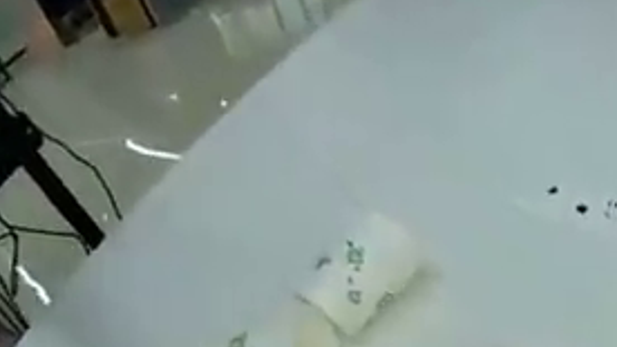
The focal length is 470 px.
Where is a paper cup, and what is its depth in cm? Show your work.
Position in the image: (374, 263)
Opposite edges: (321, 312), (406, 232)
Size in the image = sqrt((406 - 321)**2 + (312 - 232)**2) = 117 px
True size ~ 8.3 cm
Distance = focal length * true size / size in the image = 470 * 8.3 / 117 = 33.3 cm
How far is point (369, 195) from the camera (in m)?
0.460
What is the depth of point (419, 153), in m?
0.483
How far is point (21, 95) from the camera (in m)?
4.346
